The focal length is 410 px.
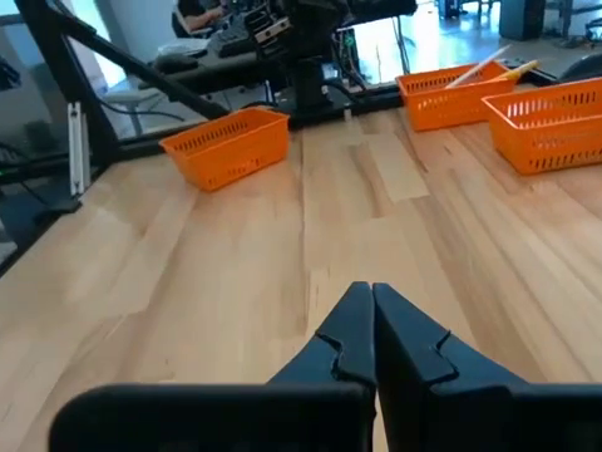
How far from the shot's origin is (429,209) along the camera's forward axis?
0.39 metres

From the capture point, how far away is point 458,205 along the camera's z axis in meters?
0.39

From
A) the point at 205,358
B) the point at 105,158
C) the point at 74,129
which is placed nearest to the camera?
the point at 205,358

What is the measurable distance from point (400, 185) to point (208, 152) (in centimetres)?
23.6

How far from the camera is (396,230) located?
37.5 centimetres

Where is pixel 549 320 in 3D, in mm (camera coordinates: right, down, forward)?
(162, 62, 250)

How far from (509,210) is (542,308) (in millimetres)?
126

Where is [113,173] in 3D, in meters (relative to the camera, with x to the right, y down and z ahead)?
(-0.302, -0.084, 0.687)

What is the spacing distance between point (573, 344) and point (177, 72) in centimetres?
101.7

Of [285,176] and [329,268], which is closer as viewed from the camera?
[329,268]

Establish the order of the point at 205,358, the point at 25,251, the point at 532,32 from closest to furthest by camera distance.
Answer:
the point at 205,358
the point at 25,251
the point at 532,32

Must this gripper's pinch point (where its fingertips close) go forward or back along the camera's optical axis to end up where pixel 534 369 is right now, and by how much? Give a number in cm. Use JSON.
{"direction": "forward", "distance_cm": 11.7}

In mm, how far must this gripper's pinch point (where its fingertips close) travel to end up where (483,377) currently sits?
51

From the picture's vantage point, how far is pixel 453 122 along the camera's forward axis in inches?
21.72

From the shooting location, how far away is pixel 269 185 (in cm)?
52.1

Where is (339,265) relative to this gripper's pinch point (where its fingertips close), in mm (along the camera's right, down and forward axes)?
(14, 15, 240)

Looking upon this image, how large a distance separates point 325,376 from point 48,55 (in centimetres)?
73.7

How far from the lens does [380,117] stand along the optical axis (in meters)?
0.65

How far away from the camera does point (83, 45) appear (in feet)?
2.17

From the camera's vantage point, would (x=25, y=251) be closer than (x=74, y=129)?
Yes

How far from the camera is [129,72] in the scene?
650mm

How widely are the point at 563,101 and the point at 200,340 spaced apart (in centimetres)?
47.2

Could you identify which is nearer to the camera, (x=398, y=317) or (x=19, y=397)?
(x=398, y=317)

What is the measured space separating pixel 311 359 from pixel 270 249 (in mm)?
332

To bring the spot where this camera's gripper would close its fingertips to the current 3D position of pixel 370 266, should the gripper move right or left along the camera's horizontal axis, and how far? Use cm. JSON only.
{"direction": "right", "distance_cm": 3.9}

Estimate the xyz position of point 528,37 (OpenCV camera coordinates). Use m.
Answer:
(2.110, -1.749, 3.583)

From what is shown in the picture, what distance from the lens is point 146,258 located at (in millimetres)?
433
